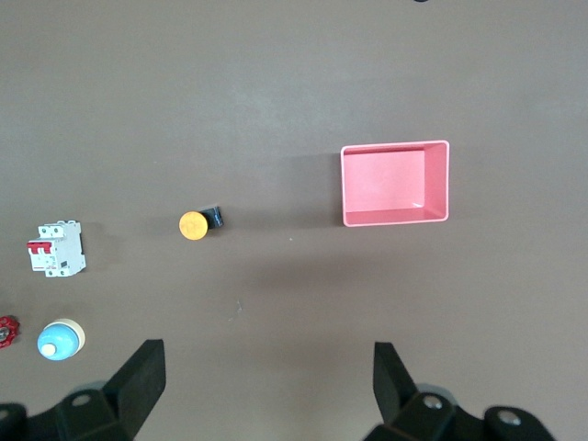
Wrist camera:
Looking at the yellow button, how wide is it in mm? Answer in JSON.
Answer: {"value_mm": 37}
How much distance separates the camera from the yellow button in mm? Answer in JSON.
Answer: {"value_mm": 477}
